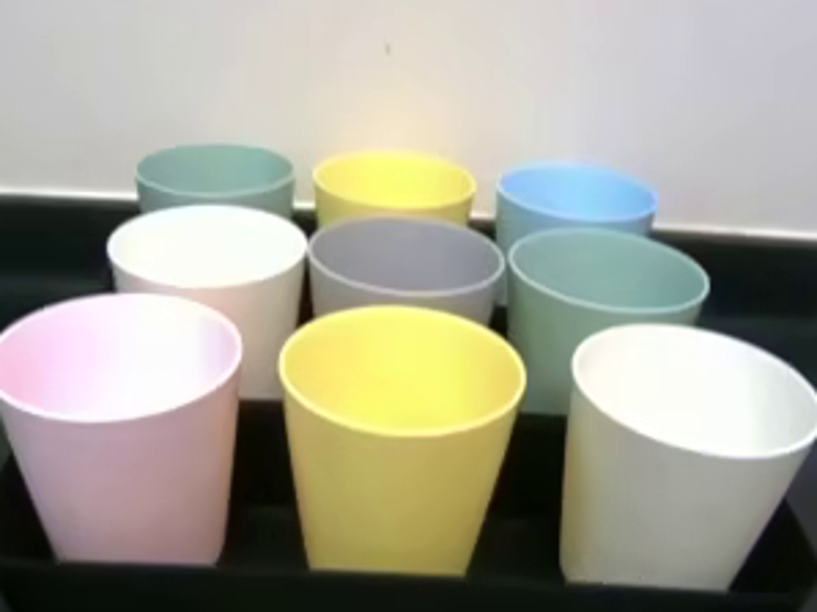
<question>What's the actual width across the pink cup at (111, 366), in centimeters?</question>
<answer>Something like 6.6 cm.</answer>
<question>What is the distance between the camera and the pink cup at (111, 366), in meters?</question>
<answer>Depth: 0.296 m.</answer>
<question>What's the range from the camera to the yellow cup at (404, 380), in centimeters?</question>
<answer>30.9 cm.</answer>
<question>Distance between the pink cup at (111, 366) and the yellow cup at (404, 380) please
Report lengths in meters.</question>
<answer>I get 0.099 m.</answer>
